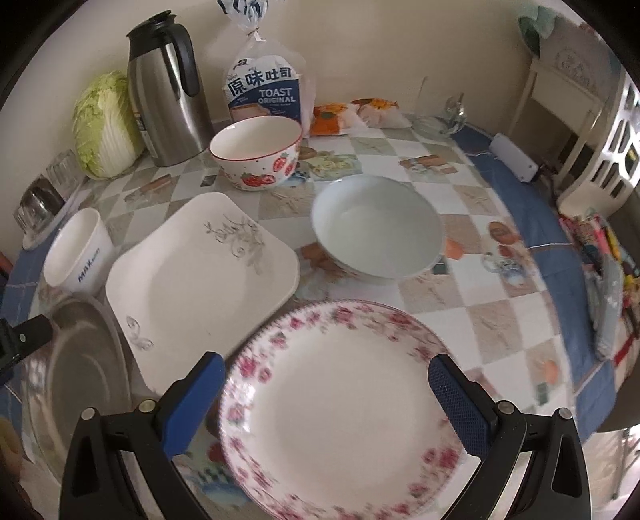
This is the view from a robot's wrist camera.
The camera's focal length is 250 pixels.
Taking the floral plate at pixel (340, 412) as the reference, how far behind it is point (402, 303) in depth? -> 51 mm
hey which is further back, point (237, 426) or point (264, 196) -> point (264, 196)
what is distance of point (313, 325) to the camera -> 186 mm
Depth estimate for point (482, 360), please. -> 189 mm
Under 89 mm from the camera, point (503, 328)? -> no
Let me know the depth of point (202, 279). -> 216 mm
